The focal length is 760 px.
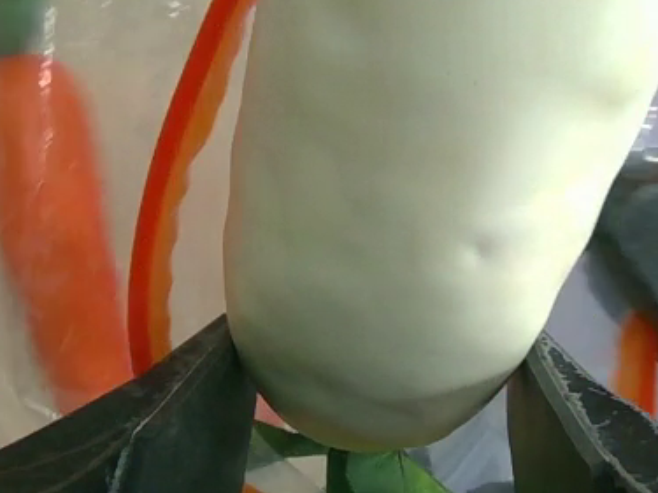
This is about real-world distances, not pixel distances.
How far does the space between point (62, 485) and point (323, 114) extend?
0.048 m

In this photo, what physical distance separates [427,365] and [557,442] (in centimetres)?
2.6

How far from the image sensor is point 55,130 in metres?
0.342

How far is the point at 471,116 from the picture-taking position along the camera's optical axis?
0.086 metres

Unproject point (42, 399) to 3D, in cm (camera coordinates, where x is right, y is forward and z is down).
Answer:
(-12.0, 34.1, 6.4)

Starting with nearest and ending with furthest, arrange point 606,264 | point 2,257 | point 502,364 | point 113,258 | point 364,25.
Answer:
point 364,25 → point 502,364 → point 606,264 → point 2,257 → point 113,258

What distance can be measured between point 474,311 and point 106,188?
0.974 ft

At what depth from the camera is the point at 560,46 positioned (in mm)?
81

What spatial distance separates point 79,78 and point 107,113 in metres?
0.022

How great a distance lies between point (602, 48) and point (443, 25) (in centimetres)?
1.9

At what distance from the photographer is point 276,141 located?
0.099m

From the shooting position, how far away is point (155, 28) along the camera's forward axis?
405 millimetres

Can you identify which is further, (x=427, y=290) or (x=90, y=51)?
(x=90, y=51)

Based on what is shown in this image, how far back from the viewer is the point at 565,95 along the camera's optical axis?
0.085 metres

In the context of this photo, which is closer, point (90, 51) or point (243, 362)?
point (243, 362)

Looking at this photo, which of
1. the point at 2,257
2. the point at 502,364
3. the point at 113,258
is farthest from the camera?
the point at 113,258

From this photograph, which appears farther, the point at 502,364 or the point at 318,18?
the point at 502,364

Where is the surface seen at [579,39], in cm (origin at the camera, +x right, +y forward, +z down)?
(2.8, 8.1, -2.3)

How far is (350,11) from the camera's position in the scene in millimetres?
84

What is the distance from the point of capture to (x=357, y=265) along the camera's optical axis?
10.2cm

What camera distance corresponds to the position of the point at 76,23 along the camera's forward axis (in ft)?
1.194

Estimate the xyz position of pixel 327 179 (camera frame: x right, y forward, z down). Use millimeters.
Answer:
(0, 97, -9)

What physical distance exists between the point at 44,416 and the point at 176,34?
0.676 ft
